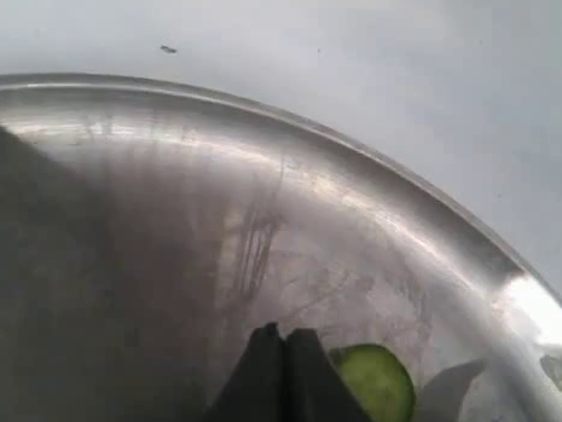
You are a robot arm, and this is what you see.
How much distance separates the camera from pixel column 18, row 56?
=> 15.8 centimetres.
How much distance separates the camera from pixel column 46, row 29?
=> 16.6 centimetres.
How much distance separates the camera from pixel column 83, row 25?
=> 17.2 centimetres.
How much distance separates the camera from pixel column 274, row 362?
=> 9.9 centimetres.
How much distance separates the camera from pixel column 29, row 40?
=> 16.2 centimetres.
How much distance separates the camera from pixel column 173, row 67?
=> 17.8 centimetres.
